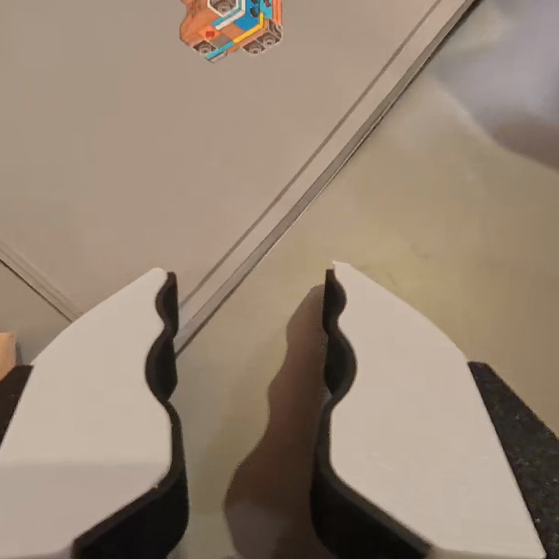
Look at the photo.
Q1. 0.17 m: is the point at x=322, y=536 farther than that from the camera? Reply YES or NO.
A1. NO.

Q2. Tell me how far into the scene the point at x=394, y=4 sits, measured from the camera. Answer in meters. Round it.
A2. 0.16 m.

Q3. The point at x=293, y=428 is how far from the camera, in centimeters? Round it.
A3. 14 cm.

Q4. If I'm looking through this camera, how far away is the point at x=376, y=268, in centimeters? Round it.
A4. 16 cm.

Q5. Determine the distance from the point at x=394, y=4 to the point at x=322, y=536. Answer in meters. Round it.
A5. 0.16 m.

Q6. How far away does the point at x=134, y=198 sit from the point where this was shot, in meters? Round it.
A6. 0.16 m.

